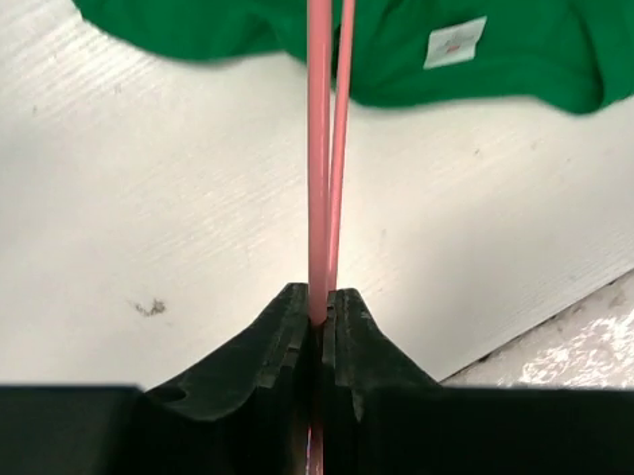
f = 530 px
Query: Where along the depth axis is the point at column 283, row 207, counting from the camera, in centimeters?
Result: 31.1 centimeters
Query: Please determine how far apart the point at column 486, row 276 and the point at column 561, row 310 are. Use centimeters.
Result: 5.8 centimeters
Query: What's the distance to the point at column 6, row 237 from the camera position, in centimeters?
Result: 30.5 centimeters
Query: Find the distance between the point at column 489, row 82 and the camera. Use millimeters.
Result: 294 millimeters
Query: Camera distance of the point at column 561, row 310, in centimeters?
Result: 33.6 centimeters
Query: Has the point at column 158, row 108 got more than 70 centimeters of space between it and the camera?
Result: no
